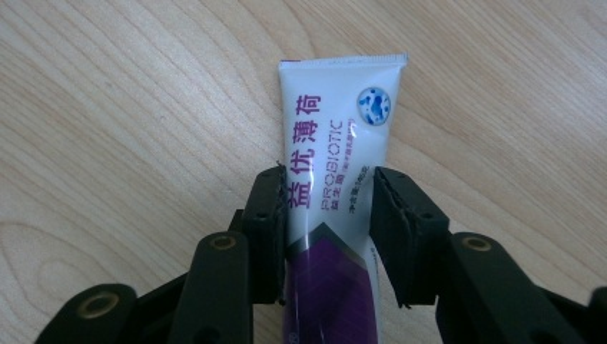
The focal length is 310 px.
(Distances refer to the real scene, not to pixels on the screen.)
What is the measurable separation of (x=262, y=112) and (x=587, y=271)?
0.145m

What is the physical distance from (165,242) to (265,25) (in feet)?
0.304

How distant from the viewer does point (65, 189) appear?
108mm

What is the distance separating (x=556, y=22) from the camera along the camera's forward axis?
0.466 feet

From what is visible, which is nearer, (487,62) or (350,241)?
(350,241)

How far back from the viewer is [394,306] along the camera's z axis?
0.378ft

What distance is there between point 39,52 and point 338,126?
11.6 centimetres

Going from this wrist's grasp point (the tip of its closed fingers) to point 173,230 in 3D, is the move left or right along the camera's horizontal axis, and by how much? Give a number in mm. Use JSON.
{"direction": "left", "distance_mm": 54}

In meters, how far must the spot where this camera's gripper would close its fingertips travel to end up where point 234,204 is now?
0.034

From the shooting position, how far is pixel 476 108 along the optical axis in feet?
0.429

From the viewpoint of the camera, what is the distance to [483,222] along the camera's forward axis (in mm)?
123

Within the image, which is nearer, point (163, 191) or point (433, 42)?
point (163, 191)

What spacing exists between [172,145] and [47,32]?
6.5cm

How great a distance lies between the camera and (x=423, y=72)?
5.14 inches

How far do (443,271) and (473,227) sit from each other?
0.066m

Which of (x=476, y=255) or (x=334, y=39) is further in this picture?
(x=334, y=39)

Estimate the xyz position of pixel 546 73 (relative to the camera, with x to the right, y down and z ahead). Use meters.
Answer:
(0.108, -0.043, 0.137)

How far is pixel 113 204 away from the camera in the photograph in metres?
0.109

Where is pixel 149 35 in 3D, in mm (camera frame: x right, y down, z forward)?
(-60, -54, 122)

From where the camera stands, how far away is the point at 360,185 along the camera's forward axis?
3.60 inches

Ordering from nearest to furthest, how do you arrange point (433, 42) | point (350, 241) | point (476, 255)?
point (476, 255), point (350, 241), point (433, 42)

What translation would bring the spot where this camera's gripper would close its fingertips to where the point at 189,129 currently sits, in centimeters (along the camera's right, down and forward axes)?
(-5.1, -2.2, 0.4)

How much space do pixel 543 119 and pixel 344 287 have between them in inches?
4.66

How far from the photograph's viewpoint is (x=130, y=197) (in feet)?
0.361

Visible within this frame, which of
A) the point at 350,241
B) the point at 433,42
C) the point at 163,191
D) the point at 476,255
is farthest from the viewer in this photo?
the point at 433,42

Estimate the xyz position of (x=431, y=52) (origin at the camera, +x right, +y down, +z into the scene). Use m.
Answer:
(0.055, -0.051, 0.133)

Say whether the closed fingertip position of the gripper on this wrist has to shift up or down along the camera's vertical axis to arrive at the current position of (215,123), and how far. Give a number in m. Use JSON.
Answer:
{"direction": "up", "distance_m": 0.025}
